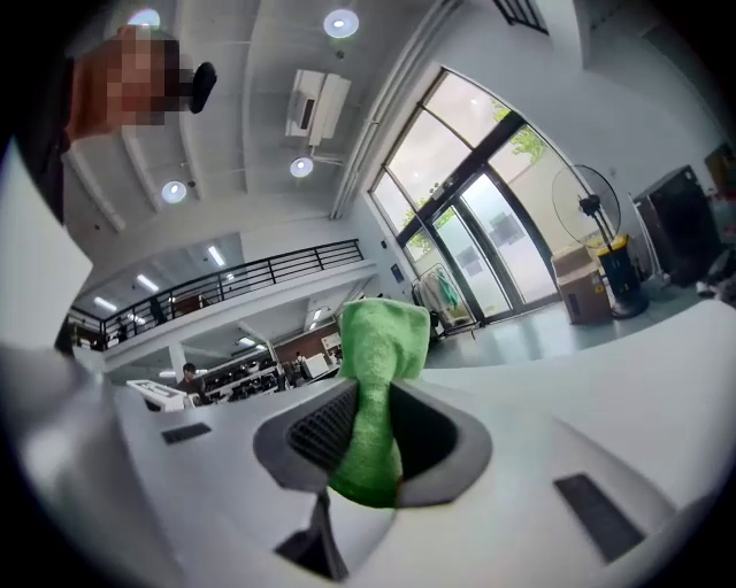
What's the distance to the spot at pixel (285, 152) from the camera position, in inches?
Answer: roughly 133 inches
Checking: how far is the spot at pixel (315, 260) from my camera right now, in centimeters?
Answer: roughly 444 centimeters
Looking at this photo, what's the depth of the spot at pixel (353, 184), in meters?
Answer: roughly 4.24 meters
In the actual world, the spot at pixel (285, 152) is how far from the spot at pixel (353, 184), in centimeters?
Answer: roughly 198 centimeters
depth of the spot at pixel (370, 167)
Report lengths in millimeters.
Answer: roughly 3737 millimeters
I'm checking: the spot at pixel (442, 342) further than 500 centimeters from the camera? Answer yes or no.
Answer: no
